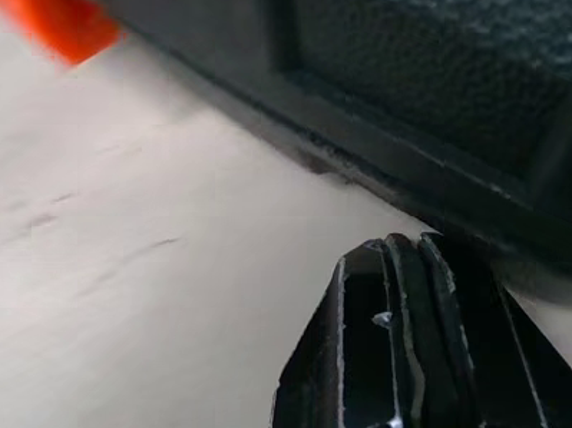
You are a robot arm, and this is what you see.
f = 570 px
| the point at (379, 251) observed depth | 75 millimeters |
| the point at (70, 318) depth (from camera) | 105 millimeters |
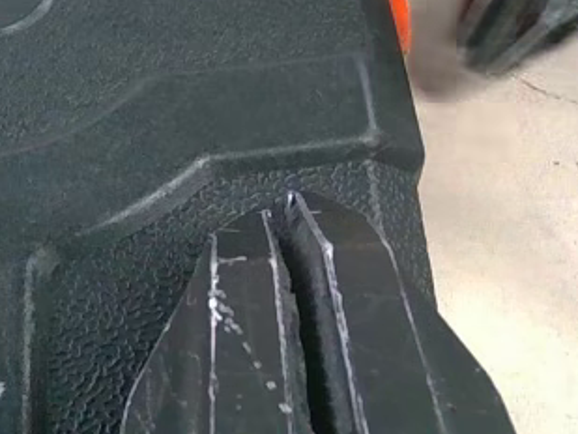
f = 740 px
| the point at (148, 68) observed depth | 111 millimeters |
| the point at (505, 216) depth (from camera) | 160 millimeters |
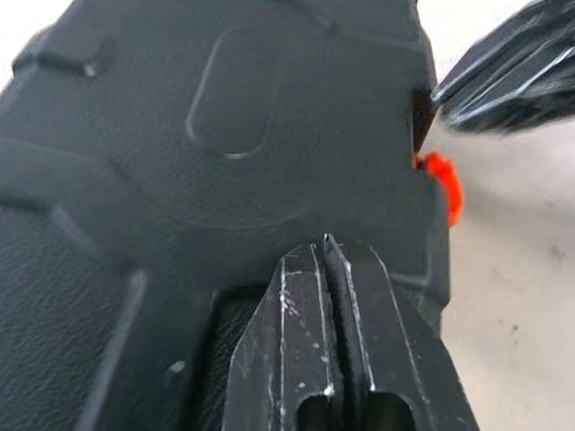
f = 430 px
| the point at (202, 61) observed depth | 129 millimeters |
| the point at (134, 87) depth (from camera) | 119 millimeters |
